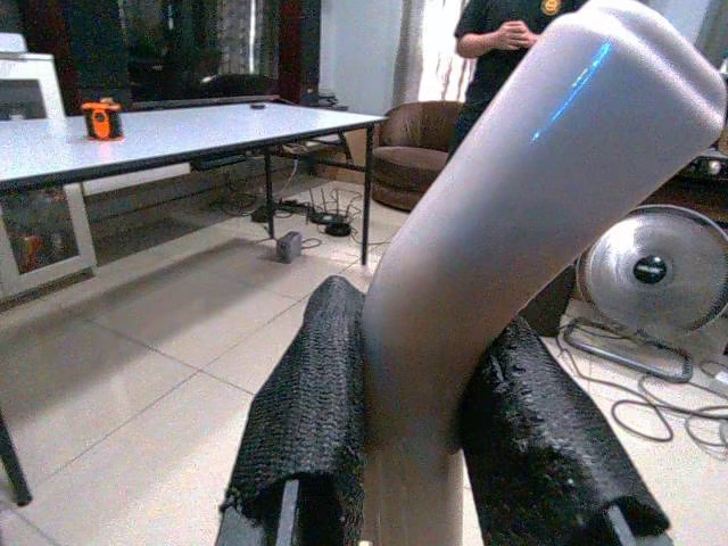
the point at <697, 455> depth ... 111 cm
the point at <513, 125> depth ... 6 cm
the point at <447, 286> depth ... 7 cm
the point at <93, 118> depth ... 105 cm
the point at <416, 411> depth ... 8 cm
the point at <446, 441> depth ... 8 cm
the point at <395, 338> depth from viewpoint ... 7 cm
